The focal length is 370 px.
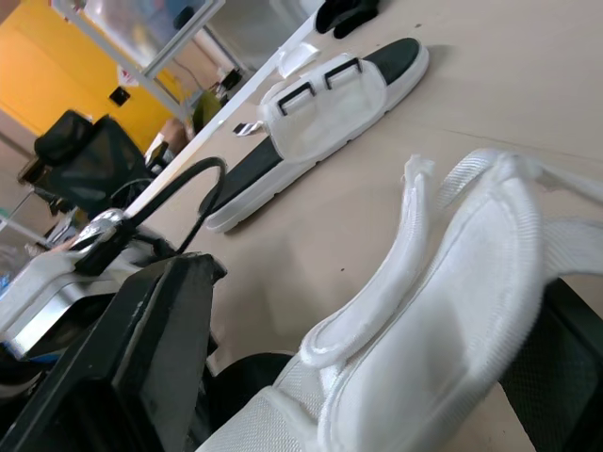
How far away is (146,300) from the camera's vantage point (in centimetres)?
6.8

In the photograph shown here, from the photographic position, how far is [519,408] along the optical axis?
2.62 inches

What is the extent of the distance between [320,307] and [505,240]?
17.7 centimetres

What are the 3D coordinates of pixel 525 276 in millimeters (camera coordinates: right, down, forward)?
(39, 8, 63)

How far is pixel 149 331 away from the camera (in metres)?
0.062

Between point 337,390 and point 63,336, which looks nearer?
point 337,390

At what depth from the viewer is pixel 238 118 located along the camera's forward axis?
70.0 cm

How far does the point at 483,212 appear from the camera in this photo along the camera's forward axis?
0.243 feet

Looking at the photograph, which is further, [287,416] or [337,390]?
[287,416]

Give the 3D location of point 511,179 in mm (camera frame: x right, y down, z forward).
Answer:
(43, -10, 75)

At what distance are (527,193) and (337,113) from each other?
0.284m

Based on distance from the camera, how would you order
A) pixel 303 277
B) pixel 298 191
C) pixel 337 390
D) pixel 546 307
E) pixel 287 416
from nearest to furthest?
pixel 546 307 < pixel 337 390 < pixel 287 416 < pixel 303 277 < pixel 298 191

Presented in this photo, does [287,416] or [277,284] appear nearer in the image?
[287,416]

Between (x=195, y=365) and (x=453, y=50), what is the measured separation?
37.1 cm

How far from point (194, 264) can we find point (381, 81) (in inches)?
11.62

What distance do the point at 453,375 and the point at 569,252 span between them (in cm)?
3.0

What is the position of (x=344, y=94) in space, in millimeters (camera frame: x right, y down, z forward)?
(39, -121, 329)

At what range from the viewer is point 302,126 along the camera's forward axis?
1.117 feet

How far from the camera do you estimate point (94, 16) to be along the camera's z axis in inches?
41.62

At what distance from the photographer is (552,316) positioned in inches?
2.41

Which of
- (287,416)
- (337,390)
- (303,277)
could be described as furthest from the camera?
(303,277)

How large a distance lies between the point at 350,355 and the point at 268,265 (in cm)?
21.0

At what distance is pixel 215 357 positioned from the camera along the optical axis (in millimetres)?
274
